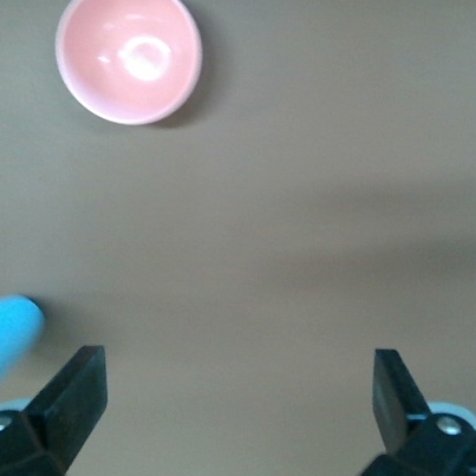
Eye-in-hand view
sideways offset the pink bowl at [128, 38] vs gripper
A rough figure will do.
left 14 cm

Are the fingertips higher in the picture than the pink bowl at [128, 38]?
no

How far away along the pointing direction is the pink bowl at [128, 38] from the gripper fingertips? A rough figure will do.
approx. 32 cm

